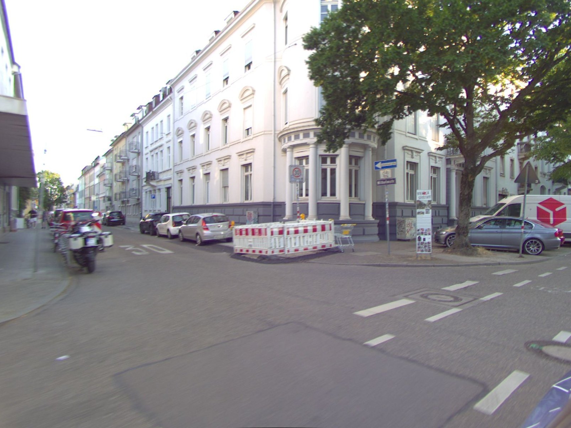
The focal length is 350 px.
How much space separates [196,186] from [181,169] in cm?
340

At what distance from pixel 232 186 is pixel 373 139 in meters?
9.41

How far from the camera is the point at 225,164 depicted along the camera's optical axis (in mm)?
23096

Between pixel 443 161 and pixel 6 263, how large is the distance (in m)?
21.9

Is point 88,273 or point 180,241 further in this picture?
point 180,241

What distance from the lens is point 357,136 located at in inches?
648

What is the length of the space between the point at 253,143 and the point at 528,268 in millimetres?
14348

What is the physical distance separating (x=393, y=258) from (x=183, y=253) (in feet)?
25.0

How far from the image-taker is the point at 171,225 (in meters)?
21.1

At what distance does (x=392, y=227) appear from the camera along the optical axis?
18.5 m

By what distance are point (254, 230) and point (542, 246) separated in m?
11.3

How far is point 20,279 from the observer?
7717mm

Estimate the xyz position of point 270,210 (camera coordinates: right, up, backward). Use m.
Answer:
(-0.80, 0.16, -19.16)

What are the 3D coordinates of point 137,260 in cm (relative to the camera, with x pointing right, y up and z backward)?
(-485, -146, -1152)

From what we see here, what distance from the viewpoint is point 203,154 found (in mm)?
26324

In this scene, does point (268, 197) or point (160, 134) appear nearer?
point (268, 197)

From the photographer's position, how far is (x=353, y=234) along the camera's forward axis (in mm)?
16353

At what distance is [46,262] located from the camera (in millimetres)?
10335

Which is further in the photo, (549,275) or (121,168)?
(121,168)

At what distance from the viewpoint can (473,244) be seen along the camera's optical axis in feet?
42.6

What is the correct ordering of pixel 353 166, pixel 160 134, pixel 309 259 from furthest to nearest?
1. pixel 160 134
2. pixel 353 166
3. pixel 309 259

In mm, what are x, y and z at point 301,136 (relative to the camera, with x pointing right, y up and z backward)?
(746, 3533, -16786)

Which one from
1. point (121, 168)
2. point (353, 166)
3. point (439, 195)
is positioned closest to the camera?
point (353, 166)
